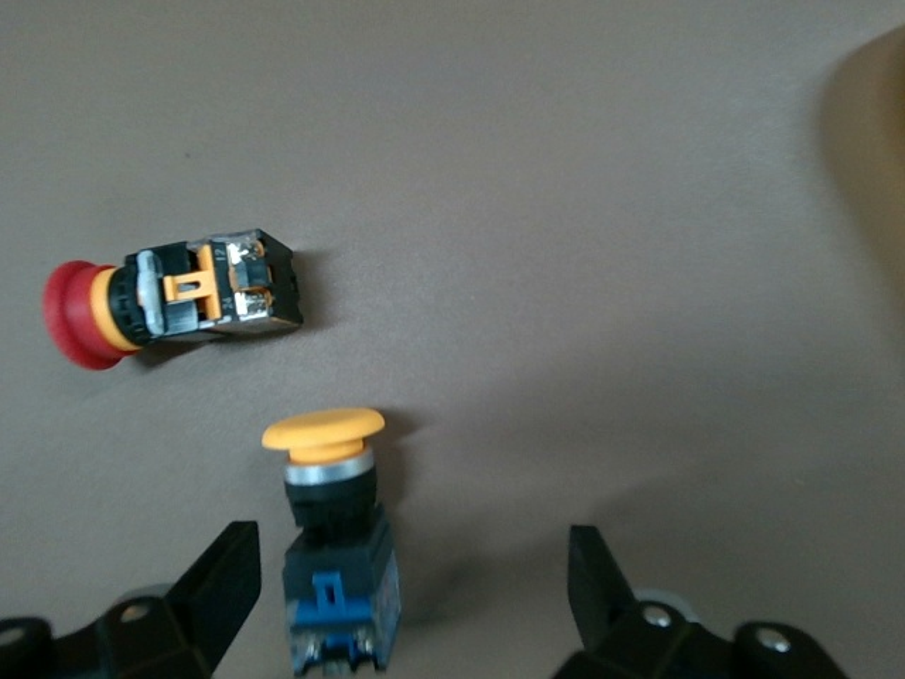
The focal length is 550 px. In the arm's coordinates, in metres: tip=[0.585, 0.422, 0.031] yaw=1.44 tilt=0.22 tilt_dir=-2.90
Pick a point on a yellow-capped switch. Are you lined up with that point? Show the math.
Yellow-capped switch: pixel (331, 531)
Spot straight below the gripper: (434, 512)
Gap right in the picture ≈ -0.029 m
Gap up in the picture ≈ 0.001 m
Picture right, in the arm's axes = (cos(yaw), sin(yaw)) = (cos(1.44), sin(1.44)) = (0.130, 0.991)
Picture up, in the arm's axes = (-sin(yaw), cos(yaw)) = (-0.991, 0.130)
Move = gap right × picture right + gap up × picture up = -0.029 × (0.130, 0.991) + 0.001 × (-0.991, 0.130) = (-0.005, -0.029) m
New position = tip + move = (0.585, 0.422) + (-0.005, -0.029) = (0.580, 0.393) m
Distance to move = √((-0.005)² + (-0.029)²) = 0.029 m
Lined up (within 0.02 m)? 0.029 ≥ 0.02, so no
